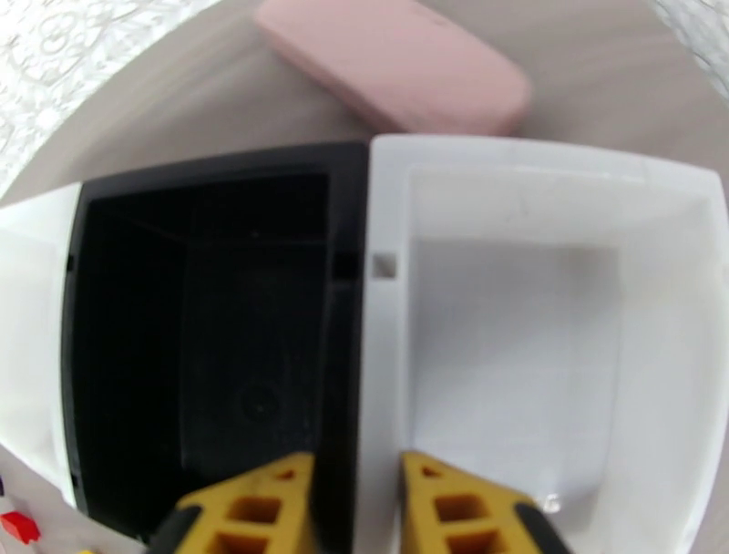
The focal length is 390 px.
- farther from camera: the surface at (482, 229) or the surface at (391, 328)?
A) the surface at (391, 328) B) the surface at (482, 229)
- B
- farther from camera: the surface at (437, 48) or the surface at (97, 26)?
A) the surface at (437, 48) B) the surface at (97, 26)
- B
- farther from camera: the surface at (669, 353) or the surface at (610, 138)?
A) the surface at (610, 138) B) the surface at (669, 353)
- A
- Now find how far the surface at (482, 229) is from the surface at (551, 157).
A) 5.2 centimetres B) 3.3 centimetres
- A
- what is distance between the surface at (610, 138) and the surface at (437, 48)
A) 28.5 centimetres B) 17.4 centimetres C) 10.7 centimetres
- C
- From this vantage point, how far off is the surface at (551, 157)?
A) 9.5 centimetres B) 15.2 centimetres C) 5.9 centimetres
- A
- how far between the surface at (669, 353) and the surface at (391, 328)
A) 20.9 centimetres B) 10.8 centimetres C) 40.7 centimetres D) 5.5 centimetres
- B
